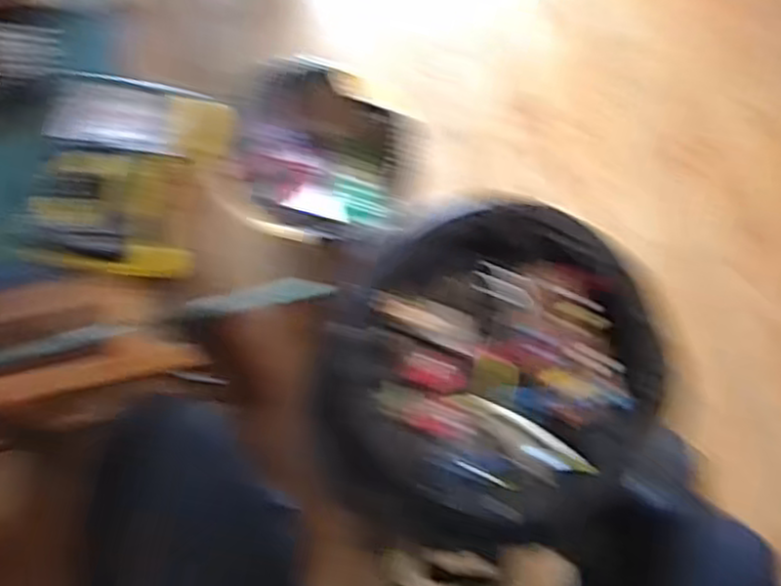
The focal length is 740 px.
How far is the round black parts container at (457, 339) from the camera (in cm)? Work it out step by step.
Endpoints: (492, 197), (490, 549)
True size ≈ 26.0 cm
Apparent size = √((492 − 490)² + (549 − 197)²) = 352 px
Distance = focal length × true size ÷ apparent size = 740 × 26.0 ÷ 352 = 54.7 cm
